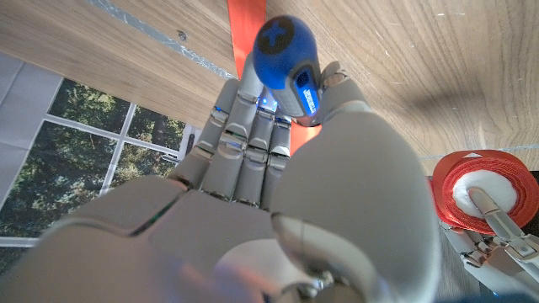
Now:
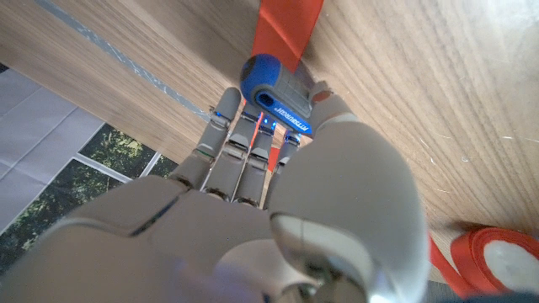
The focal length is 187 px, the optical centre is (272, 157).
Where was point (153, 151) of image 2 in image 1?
[127, 102]
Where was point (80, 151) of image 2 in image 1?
[49, 112]
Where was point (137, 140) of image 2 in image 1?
[107, 93]
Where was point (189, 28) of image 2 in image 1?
out of view
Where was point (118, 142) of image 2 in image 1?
[86, 97]
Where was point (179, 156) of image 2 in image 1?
[157, 103]
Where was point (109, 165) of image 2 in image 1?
[85, 122]
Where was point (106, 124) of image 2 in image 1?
[66, 79]
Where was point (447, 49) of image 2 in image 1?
out of view
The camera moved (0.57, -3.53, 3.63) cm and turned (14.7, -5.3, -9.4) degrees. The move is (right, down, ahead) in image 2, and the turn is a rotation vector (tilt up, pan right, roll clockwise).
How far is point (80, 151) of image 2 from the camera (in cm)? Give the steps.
Match in image 1: (49, 112)
Lens distortion: small
With the camera's turn undone = (49, 112) rotated by (-14.7, 5.3, 9.4) degrees = (100, 133)
Shift in x = 100 − 80 = 20 px
Pixels from centre = 100 − 272 = -172 px
Depth = (focal length × move right − pixels from centre × move ahead) / shift = (187 × 0.57 − (-172) × 3.63) / 20 = (106.59 − (-624.36)) / 20 = 730.95 / 20 = 36.5 cm
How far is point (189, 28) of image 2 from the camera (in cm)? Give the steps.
Match in image 1: out of view, so can't triangulate
Estimated depth ≈ 15.9 cm
